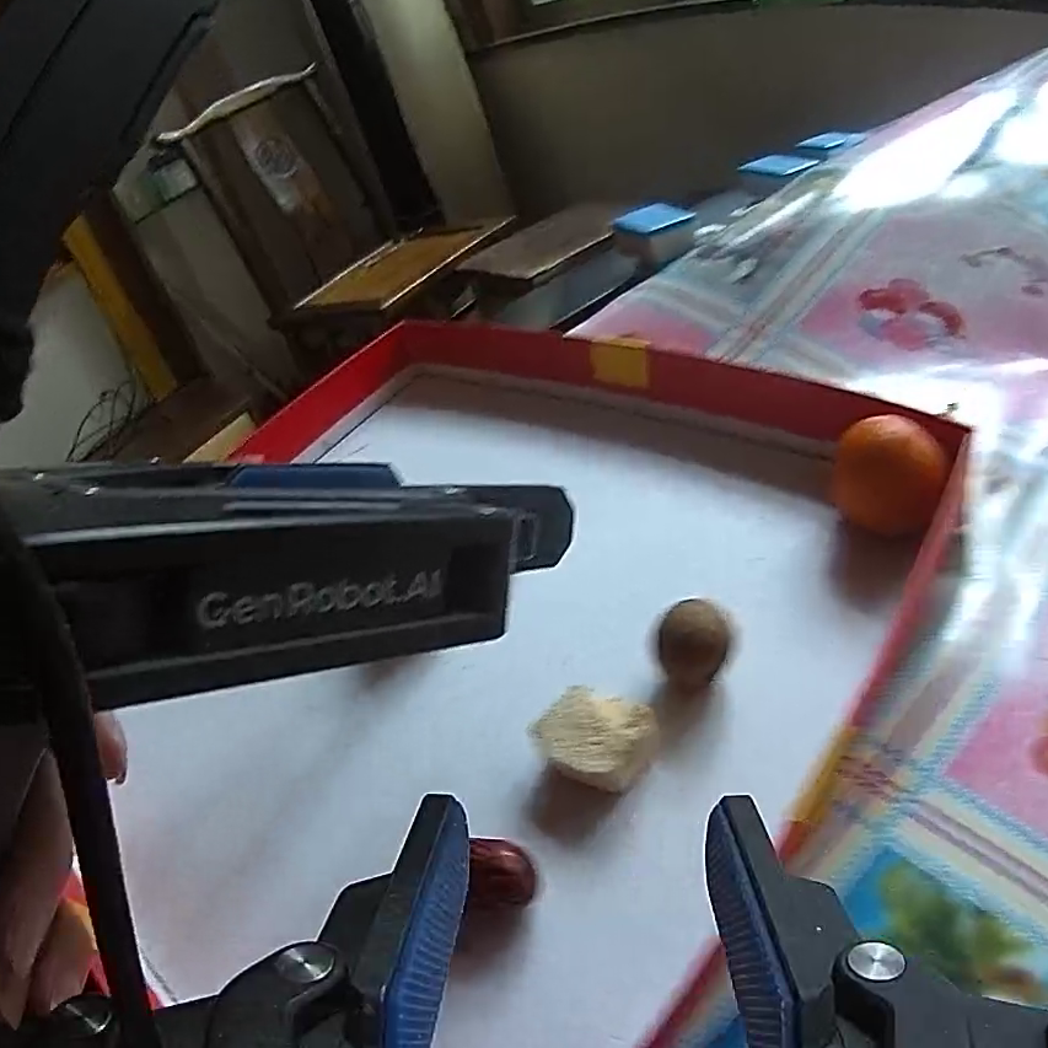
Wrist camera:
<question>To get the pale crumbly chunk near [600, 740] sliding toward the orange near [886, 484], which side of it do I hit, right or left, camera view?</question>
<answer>Left</answer>
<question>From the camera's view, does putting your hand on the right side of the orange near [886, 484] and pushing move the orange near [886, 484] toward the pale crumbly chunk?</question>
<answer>Yes</answer>
